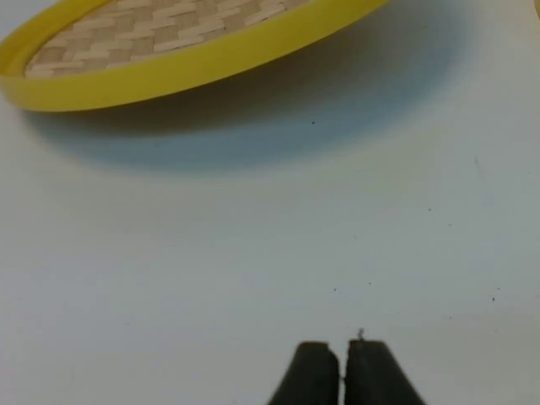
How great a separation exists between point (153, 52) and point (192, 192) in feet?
0.388

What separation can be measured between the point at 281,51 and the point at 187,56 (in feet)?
0.131

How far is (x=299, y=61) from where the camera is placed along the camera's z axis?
1.470 ft

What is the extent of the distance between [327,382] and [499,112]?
12.58 inches

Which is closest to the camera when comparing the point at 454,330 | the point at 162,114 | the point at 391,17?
the point at 454,330

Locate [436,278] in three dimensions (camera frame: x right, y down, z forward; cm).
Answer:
(6.9, 3.1, 30.6)

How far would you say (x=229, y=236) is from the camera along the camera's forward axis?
33.9cm

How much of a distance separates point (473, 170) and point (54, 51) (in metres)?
0.260

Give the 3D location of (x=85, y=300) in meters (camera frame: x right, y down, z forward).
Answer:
(-0.076, 0.041, 0.318)

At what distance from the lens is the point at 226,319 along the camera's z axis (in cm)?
30.2

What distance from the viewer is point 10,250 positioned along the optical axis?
1.138 feet

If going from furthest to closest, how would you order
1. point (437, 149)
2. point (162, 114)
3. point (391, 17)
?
point (391, 17)
point (162, 114)
point (437, 149)

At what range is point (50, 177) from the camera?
0.387m

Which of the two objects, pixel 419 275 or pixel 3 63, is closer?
pixel 419 275

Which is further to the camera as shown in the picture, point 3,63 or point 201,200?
point 3,63

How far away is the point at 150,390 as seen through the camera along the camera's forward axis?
280 millimetres

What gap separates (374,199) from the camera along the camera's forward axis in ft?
1.137

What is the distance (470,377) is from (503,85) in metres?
0.198

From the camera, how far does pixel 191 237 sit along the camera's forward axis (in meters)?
0.341

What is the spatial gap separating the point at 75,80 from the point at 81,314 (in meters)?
0.104

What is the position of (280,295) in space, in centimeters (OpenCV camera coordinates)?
(0.4, 3.8, 30.8)

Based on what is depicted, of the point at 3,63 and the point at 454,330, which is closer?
the point at 454,330

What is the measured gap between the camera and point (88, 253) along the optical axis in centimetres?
34.0
